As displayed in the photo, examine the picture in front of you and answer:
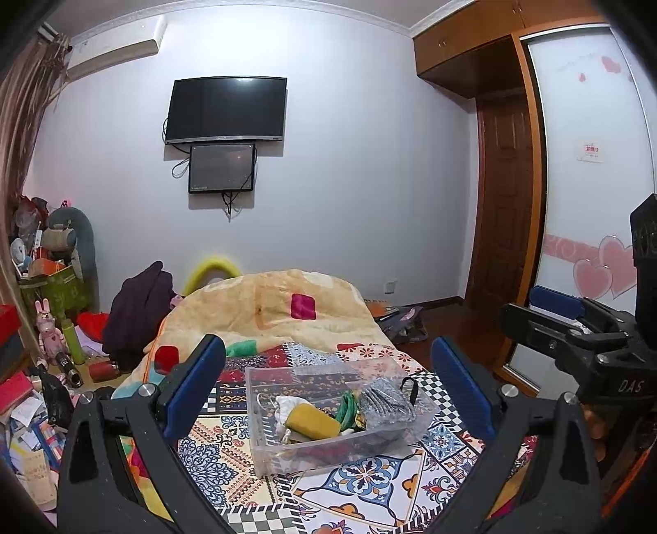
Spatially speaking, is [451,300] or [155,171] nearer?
[155,171]

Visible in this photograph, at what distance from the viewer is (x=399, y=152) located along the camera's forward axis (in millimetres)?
1676

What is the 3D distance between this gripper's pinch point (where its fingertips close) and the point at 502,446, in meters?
0.10

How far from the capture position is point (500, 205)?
1700mm

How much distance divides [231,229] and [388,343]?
1140 mm

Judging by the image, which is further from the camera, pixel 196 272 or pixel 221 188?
pixel 196 272

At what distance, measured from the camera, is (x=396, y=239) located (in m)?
1.85

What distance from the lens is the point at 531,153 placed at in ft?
4.28

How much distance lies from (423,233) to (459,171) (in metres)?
0.69

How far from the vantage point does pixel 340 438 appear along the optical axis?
0.24 m

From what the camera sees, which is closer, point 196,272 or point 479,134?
point 196,272

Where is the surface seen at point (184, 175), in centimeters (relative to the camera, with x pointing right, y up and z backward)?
(-85.7, 53.3, -125.8)

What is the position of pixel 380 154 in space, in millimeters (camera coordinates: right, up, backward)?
(359, 781, -1632)

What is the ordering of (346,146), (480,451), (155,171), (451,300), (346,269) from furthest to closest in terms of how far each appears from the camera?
(451,300) → (346,269) → (346,146) → (155,171) → (480,451)

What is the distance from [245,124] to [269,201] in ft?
1.65

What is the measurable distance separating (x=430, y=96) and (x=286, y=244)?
1.70 m

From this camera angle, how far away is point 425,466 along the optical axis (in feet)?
0.81

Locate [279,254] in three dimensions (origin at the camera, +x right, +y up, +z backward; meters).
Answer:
(-0.313, 0.069, -1.585)

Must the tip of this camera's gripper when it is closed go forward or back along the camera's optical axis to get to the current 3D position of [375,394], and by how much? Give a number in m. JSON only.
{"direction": "forward", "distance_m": 0.159}

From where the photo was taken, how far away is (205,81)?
1067 millimetres

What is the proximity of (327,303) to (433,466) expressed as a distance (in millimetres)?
637

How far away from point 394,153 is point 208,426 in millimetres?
1854

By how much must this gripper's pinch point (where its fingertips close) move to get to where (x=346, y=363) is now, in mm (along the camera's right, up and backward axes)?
(30, -130, -271)

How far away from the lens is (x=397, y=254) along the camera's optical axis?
188.3cm

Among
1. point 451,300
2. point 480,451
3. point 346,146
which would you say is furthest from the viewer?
point 451,300

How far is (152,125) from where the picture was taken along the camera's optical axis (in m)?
1.09

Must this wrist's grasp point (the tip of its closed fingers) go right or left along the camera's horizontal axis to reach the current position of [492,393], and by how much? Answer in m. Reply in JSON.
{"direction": "right", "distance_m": 0.055}
